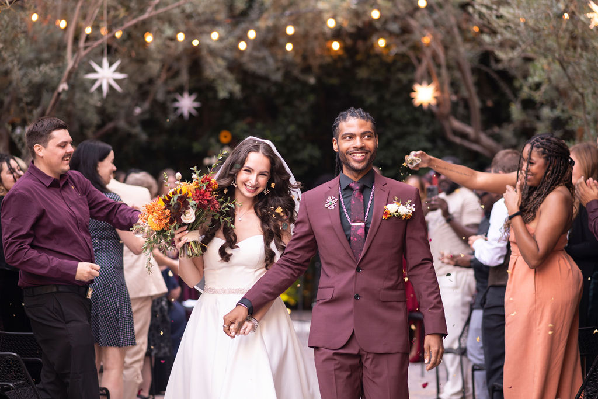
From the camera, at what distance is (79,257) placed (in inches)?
167

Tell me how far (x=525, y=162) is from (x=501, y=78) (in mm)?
8627

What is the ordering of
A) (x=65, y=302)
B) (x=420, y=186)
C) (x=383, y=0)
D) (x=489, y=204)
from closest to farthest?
(x=65, y=302) → (x=489, y=204) → (x=420, y=186) → (x=383, y=0)

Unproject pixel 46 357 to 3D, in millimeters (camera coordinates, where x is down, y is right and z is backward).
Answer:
(963, -1536, -4172)

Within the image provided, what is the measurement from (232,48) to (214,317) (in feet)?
26.7

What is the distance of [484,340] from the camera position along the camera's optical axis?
5.00 metres

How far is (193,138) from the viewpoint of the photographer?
1312 cm

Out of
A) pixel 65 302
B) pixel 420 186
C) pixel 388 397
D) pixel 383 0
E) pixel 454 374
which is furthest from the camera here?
pixel 383 0

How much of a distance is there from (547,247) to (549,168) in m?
0.51

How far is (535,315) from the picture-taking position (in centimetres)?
407

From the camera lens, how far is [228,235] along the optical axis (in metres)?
4.29

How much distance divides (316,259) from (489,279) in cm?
666

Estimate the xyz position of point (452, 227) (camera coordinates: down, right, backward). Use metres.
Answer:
(0.27, 1.47, -6.53)

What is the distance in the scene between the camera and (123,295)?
17.5 ft

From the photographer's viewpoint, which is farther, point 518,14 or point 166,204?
point 518,14

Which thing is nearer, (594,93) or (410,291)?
(594,93)

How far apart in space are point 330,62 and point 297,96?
3.10ft

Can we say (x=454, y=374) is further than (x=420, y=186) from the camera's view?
No

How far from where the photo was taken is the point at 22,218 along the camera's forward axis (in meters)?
4.07

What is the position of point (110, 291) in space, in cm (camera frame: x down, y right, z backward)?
(71, -145, -527)

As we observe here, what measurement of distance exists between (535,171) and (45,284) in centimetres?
304

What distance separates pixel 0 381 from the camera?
3.98 metres

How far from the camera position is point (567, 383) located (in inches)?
161
